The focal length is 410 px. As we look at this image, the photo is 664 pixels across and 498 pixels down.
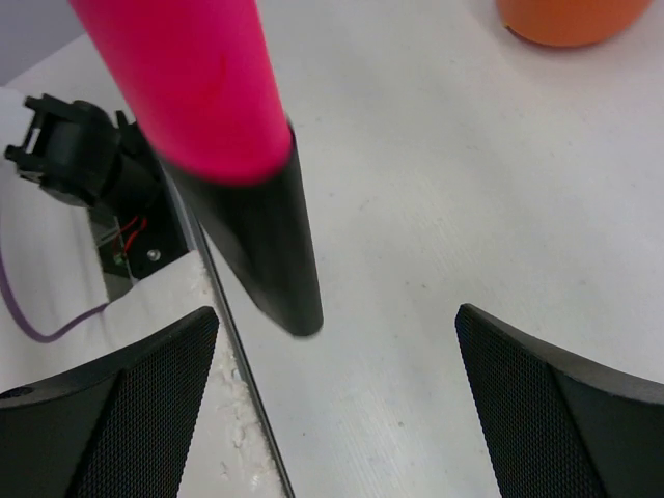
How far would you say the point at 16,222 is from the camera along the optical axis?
1.737ft

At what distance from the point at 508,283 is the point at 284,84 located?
0.333m

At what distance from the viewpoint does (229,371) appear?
0.400 metres

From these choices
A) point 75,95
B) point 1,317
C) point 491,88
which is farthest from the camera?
point 75,95

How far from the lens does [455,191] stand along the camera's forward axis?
0.392 m

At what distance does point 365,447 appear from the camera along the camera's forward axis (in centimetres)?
35.6

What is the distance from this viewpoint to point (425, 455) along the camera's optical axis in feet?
1.122

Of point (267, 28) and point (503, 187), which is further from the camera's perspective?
point (267, 28)

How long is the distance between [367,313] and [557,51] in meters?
0.320

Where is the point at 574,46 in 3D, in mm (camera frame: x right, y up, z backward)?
(230, 206, -397)

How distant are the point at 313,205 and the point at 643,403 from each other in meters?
0.381

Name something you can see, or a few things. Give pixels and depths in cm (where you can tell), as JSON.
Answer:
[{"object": "white table", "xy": [436, 206], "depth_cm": 39.3}, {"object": "highlighter", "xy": [245, 198]}]

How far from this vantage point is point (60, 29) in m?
0.565

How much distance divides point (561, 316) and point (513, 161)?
0.149 m

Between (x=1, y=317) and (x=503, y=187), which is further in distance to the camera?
(x=1, y=317)

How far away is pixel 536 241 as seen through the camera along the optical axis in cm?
36.2

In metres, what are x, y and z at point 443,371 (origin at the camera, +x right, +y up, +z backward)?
(0.090, -0.102, -0.355)

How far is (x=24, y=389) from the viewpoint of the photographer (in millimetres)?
76
